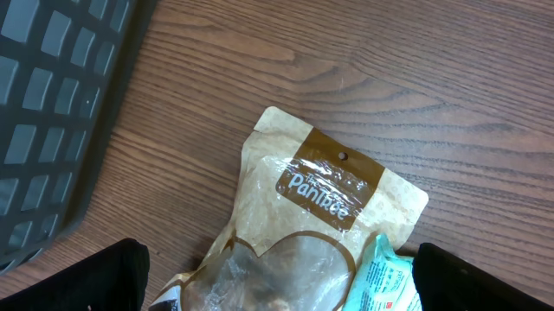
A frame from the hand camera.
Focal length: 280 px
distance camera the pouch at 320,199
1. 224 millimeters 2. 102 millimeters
1.
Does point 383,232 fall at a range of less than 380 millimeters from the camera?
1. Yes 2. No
1.
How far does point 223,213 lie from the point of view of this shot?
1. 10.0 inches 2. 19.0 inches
1.
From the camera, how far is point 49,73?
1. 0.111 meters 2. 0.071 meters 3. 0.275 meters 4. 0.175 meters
4.
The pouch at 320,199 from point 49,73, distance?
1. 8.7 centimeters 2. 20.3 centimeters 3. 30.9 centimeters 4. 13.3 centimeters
2.
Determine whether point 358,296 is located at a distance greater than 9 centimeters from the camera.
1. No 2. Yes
2.
